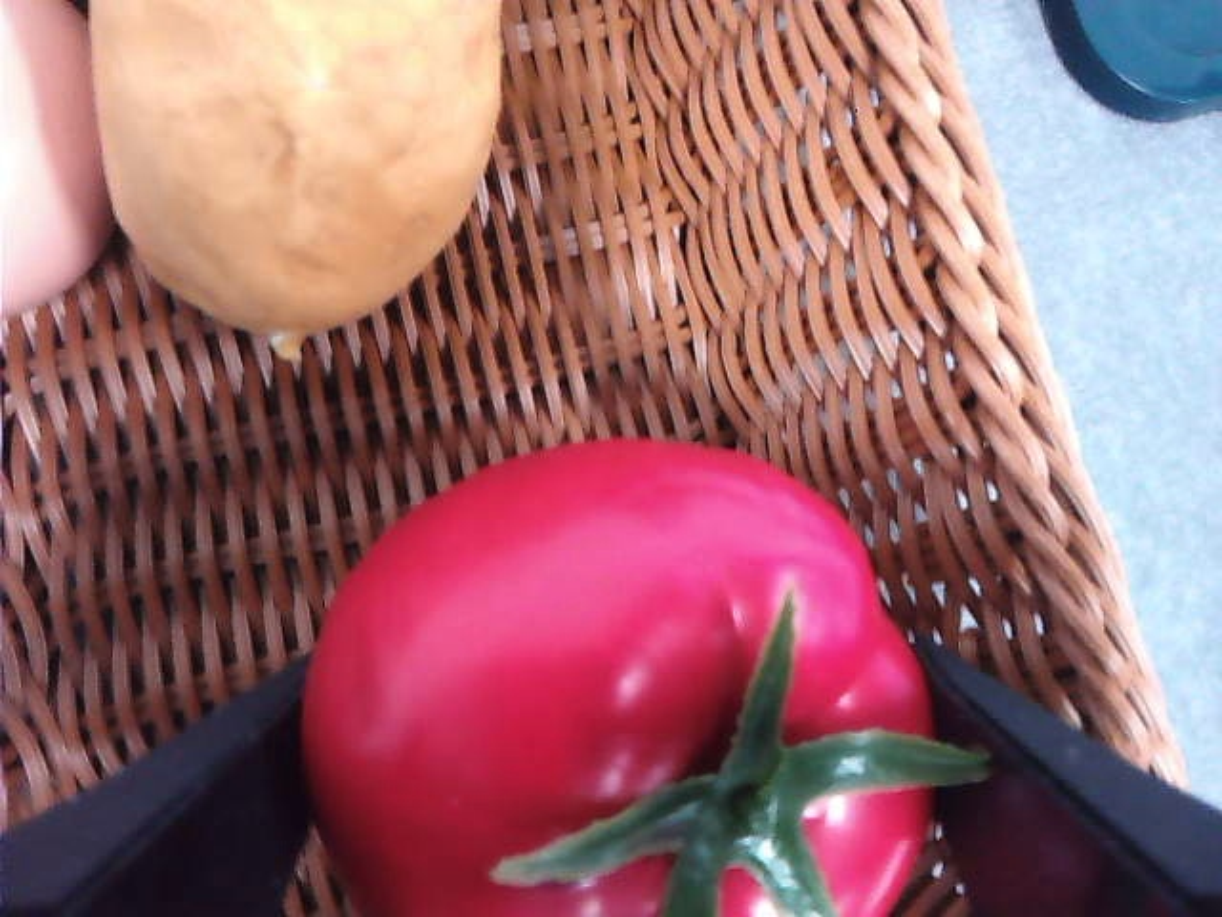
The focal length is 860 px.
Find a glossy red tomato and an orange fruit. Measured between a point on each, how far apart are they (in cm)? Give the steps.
Glossy red tomato: at (575, 631), depth ≈ 8.5 cm
Orange fruit: at (287, 134), depth ≈ 11.2 cm
Difference in the image plane ≈ 7.0 cm
Depth difference = 11.2 − 8.5 = 2.7 cm
Total distance = √(difference in the image plane² + depth difference²) = √(7.0² + 2.7²) = 7.5 cm
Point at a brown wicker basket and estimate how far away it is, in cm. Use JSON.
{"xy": [762, 251], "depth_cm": 15.6}
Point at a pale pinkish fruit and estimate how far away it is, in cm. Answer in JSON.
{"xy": [37, 153], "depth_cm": 13.1}
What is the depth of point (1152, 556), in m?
0.19
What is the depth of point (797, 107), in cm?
14.3
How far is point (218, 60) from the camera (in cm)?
10.9
